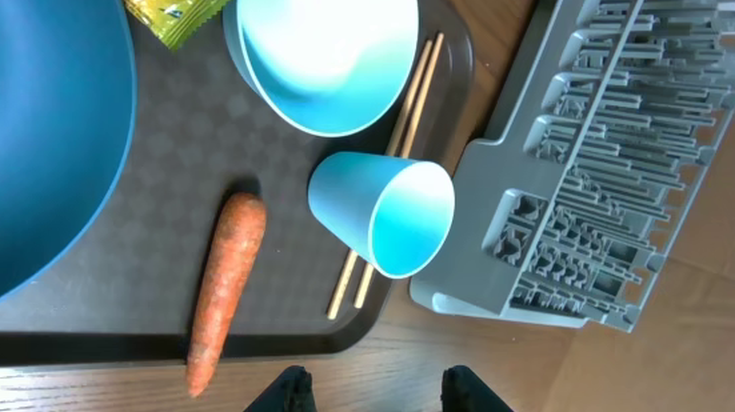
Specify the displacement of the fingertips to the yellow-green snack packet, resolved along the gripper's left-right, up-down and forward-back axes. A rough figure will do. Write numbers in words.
left: nine centimetres, up: eight centimetres, forward: fifteen centimetres
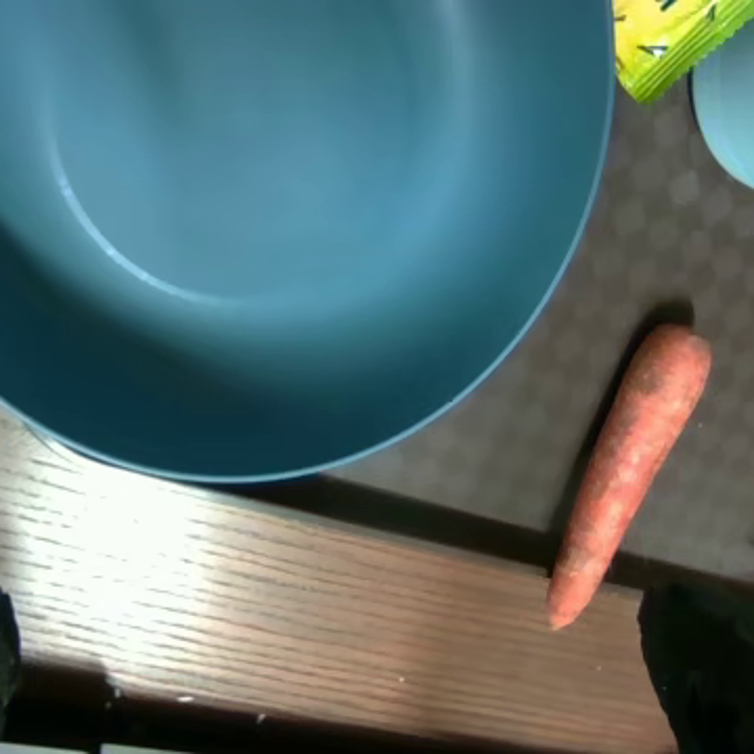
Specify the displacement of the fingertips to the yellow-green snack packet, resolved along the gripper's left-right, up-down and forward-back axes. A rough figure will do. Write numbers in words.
right: ten centimetres, up: eight centimetres, forward: sixteen centimetres
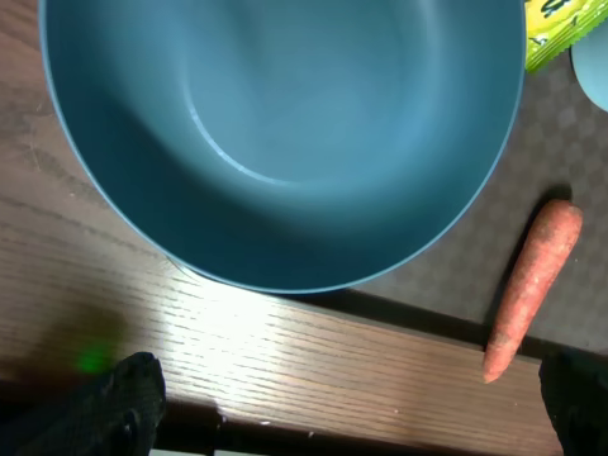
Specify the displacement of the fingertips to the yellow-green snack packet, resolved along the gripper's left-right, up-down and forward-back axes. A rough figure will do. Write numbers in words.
right: eleven centimetres, up: eight centimetres, forward: sixteen centimetres
